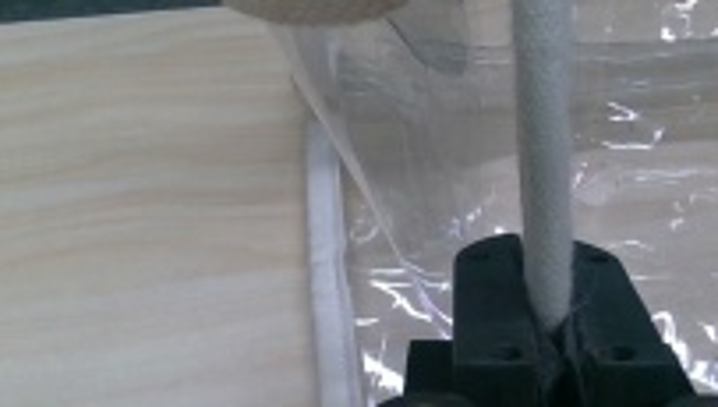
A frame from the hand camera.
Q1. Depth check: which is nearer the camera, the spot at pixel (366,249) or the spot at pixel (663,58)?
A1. The spot at pixel (366,249)

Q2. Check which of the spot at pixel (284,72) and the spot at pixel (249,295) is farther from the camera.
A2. The spot at pixel (284,72)

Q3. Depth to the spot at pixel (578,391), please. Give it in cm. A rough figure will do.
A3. 8 centimeters

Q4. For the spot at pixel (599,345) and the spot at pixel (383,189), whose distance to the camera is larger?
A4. The spot at pixel (383,189)

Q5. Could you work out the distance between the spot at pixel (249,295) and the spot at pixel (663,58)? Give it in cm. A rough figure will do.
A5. 17 centimeters

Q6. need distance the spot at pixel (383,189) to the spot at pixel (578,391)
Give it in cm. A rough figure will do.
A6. 16 centimeters

